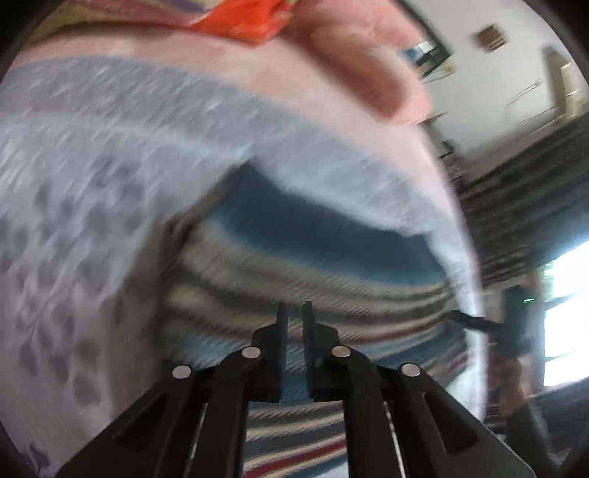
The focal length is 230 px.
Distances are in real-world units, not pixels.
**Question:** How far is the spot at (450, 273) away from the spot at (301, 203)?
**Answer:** Roughly 397 mm in a straight line.

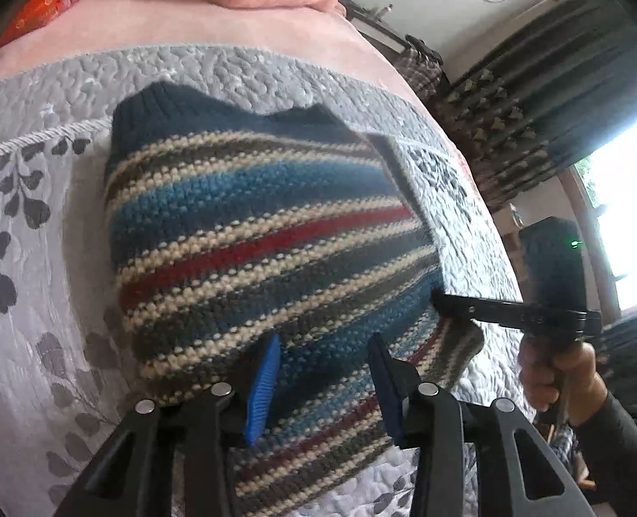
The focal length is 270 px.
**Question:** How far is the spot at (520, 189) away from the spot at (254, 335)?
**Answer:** Roughly 2226 mm in a straight line.

